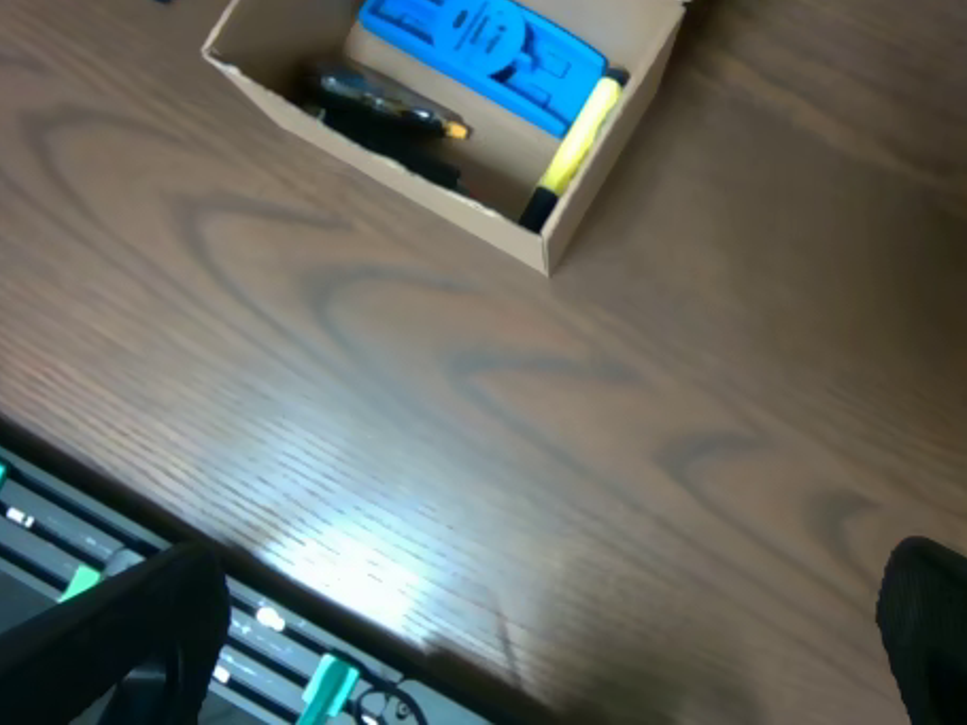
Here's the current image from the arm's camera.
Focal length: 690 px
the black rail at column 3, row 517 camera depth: 38.9cm
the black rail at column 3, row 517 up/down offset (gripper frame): Down 18.3cm
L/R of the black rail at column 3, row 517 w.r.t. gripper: Left
